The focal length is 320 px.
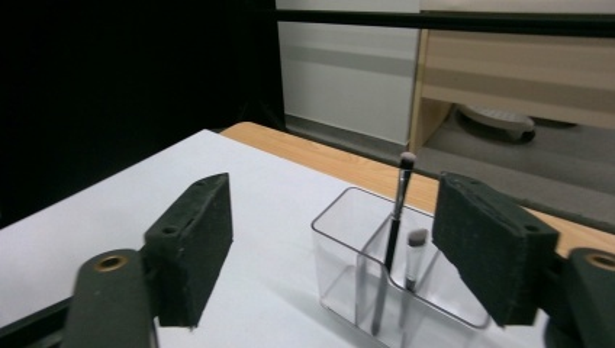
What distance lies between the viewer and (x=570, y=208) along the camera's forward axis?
4.046 feet

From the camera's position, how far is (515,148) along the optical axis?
1598mm

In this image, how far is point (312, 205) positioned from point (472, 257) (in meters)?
0.34

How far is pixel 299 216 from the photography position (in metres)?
0.40

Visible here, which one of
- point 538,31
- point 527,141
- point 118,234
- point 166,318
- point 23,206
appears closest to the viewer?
point 166,318

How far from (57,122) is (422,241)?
51.45 inches

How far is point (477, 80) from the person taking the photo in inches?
49.14

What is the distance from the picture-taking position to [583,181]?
1352 millimetres

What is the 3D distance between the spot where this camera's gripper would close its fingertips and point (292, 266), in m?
0.24

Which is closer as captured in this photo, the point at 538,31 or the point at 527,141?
the point at 538,31

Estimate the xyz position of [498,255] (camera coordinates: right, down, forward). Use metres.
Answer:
(0.044, 0.019, 0.071)

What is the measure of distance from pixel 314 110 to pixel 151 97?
0.85 meters

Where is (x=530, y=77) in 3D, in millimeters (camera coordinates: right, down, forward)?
(816, -351, 1142)

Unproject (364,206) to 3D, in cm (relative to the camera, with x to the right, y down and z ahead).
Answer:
(5.0, 2.8, 27.0)

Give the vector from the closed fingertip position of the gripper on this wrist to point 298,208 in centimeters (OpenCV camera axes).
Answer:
(-2.0, 3.8, 29.9)

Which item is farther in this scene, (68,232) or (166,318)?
(68,232)

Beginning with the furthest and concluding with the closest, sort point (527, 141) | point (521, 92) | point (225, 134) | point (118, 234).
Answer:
point (527, 141), point (521, 92), point (225, 134), point (118, 234)

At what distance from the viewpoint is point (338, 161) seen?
526 mm

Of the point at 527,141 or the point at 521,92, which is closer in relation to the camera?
the point at 521,92

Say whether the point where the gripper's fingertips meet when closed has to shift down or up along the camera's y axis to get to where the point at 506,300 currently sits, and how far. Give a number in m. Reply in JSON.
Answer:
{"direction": "down", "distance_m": 0.022}

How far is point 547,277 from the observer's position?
0.06m

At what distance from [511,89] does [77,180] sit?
168.9 cm

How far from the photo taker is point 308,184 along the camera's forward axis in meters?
0.45

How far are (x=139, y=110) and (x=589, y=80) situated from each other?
5.420 ft

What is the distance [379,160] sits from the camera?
159.9cm

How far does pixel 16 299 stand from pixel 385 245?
1.237ft

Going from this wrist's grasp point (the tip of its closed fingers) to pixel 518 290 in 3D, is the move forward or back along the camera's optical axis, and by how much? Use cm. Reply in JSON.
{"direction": "back", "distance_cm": 4.6}
